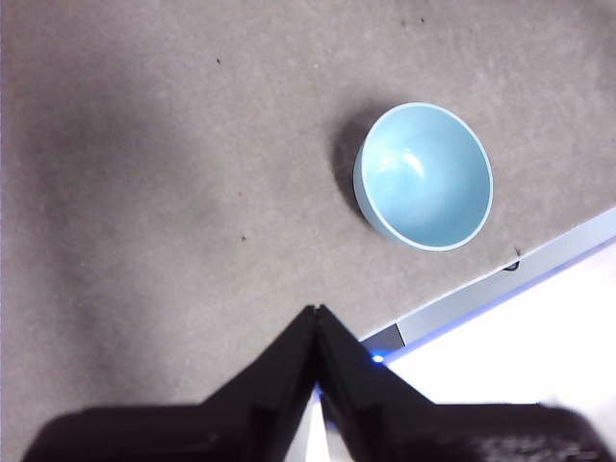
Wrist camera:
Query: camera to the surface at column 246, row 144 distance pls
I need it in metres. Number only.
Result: 0.356
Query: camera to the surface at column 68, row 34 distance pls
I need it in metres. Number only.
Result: 0.322
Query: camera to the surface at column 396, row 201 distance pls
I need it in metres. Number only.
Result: 0.391
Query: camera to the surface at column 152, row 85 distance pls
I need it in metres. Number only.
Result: 0.337
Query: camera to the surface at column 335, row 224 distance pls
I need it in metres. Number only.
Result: 0.373
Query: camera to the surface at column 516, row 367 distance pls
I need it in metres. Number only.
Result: 0.414
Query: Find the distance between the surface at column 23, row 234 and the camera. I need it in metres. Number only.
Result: 0.292
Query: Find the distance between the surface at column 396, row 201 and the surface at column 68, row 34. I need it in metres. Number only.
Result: 0.288
